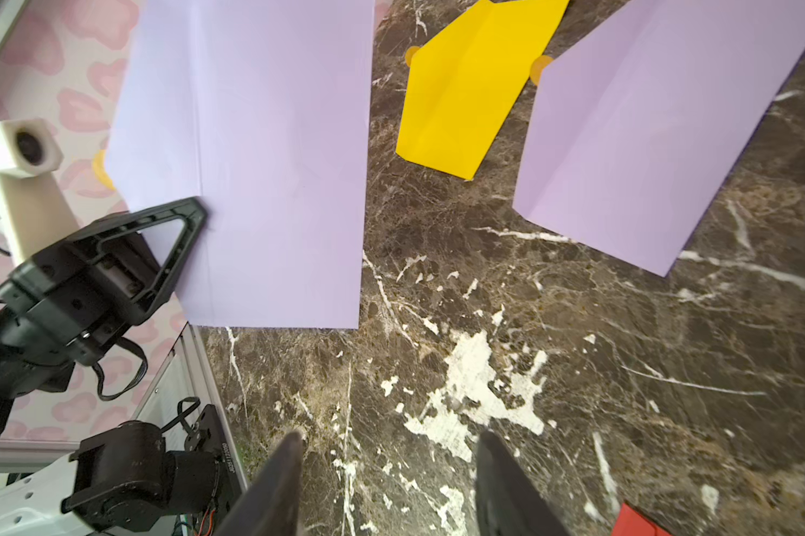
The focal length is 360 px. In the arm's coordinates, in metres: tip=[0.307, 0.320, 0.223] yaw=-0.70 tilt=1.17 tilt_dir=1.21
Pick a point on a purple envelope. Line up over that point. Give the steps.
Purple envelope: at (651, 103)
Going straight down, the gripper lands at: (590, 487)
Offset right in the image: about 0.119 m
Offset up in the image: about 0.243 m
Image right, in the arm's axes = (cos(yaw), sin(yaw)) = (cos(-0.70), sin(-0.70)) = (0.765, -0.644)
Image up, in the arm's axes = (-sin(yaw), cos(yaw)) = (0.644, 0.765)
Move = offset right * image right + offset up * image up = 0.119 * (0.765, -0.644) + 0.243 * (0.644, 0.765) = (0.248, 0.109) m
Target = tip + move = (0.307, 0.320) + (0.248, 0.109) = (0.555, 0.429) m
Distance to move = sqrt(0.248^2 + 0.109^2) = 0.271 m
Lined up before moving (within 0.02 m)? 0.271 >= 0.02, so no
